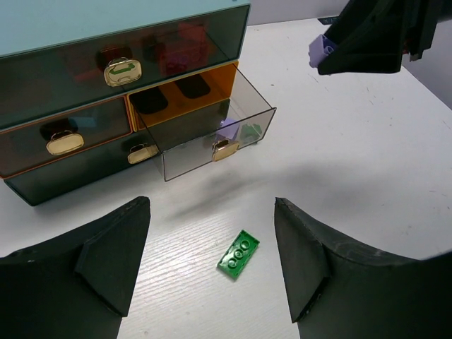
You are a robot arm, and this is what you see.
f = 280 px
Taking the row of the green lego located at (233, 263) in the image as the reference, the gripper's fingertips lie above it.
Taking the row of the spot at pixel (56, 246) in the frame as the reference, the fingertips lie above it.
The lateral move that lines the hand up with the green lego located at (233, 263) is 23 mm right.
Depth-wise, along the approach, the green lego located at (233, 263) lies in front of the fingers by 65 mm.
